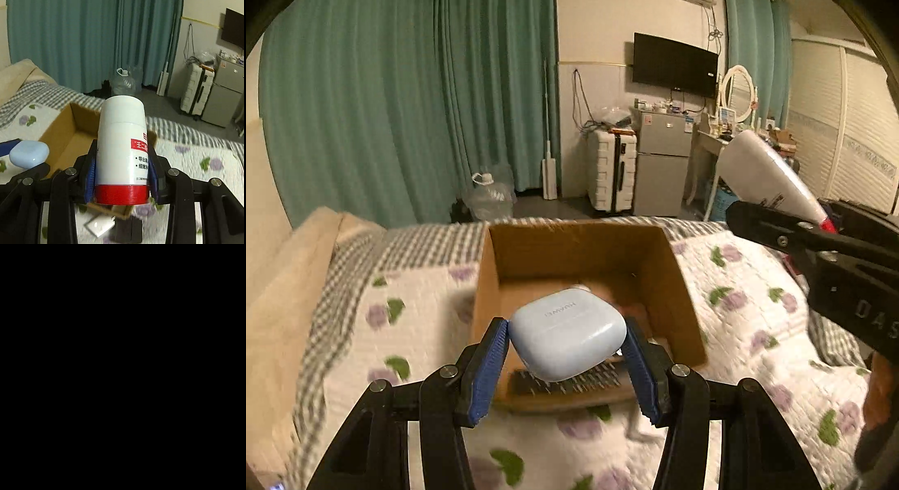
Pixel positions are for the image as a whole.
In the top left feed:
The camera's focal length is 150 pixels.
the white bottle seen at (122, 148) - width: 3.3cm.
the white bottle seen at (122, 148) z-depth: 8.6cm.
